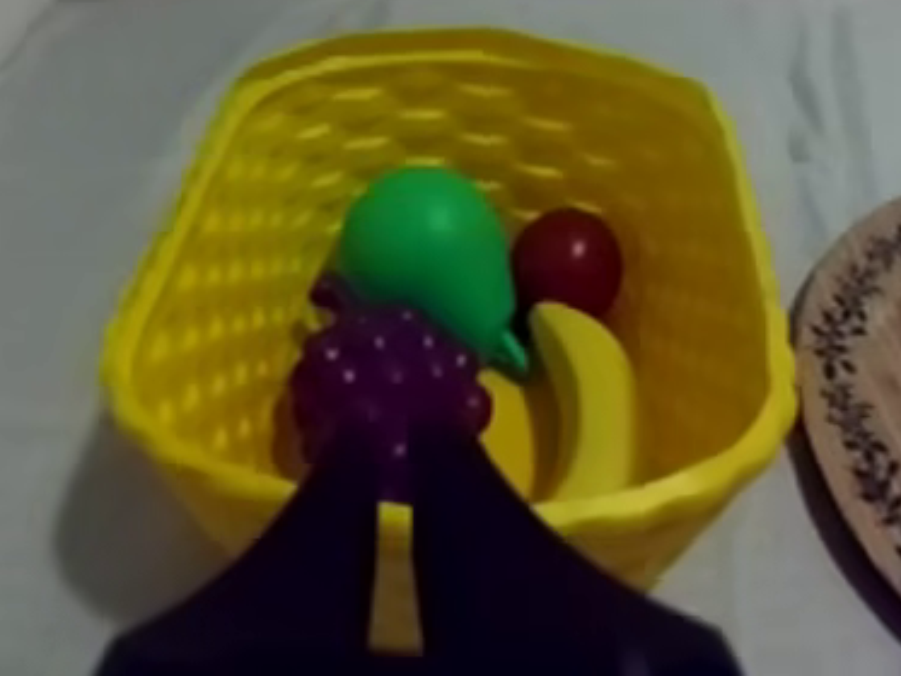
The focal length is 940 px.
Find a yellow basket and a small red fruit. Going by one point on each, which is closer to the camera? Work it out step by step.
Yellow basket: pixel (216, 252), depth ≈ 33.9 cm
Small red fruit: pixel (568, 259), depth ≈ 37.6 cm
Depths: 33.9 < 37.6
Answer: yellow basket
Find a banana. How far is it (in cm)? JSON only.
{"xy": [590, 401], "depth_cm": 32.6}
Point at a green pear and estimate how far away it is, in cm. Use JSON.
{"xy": [428, 247], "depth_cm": 36.5}
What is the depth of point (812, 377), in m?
0.35
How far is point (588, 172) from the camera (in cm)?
39.9
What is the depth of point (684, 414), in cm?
29.3
